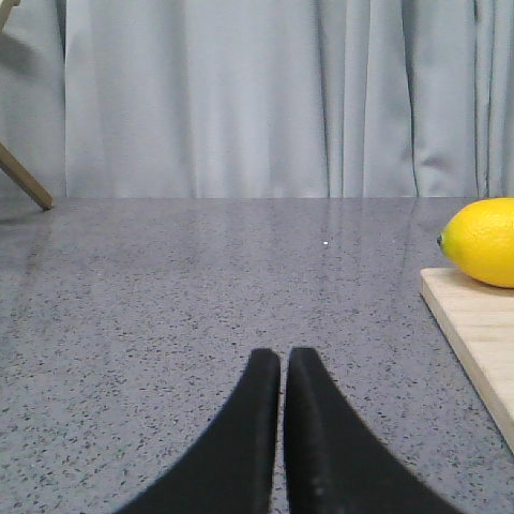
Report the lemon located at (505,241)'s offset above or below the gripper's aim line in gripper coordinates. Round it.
Move 6 centimeters down.

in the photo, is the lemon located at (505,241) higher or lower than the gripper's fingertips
In the photo, the lemon located at (505,241) appears higher than the gripper's fingertips.

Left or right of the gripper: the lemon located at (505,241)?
I'm going with right.

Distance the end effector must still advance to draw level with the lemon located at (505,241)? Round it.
Something like 24 centimeters.

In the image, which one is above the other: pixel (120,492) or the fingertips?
The fingertips appear above pixel (120,492) in the image.

